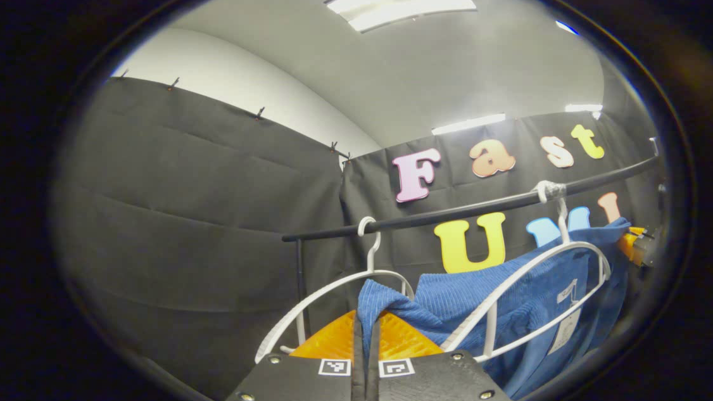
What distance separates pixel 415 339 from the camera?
8.4cm

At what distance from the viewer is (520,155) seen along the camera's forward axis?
758 mm

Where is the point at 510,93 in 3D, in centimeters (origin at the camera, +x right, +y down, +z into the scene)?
(177.5, -143.7, 150.2)

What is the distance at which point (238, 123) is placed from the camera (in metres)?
0.91

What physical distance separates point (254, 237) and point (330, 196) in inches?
22.49

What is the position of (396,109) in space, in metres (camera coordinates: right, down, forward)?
(0.487, -1.274, 2.222)

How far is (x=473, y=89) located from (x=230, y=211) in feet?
8.32

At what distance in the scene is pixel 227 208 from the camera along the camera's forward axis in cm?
74.8

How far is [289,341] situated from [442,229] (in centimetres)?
95.9

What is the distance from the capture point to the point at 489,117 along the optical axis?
6.471ft

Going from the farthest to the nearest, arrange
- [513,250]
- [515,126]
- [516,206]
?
1. [515,126]
2. [513,250]
3. [516,206]

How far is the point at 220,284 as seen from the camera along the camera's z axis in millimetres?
604

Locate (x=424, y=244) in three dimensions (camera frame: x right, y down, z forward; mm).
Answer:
(327, 237, 911)

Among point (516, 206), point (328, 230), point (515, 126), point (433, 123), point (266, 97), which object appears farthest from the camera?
point (433, 123)

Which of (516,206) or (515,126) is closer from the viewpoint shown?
(516,206)

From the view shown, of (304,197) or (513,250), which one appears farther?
(304,197)

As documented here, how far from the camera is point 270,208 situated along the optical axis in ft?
3.03

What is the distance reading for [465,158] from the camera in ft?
3.16

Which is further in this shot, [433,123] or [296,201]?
[433,123]

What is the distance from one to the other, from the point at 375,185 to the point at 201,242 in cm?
97.8

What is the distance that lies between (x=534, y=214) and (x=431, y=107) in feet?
6.58

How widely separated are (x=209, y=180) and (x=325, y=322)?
95.1 centimetres

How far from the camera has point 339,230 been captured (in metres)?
0.35
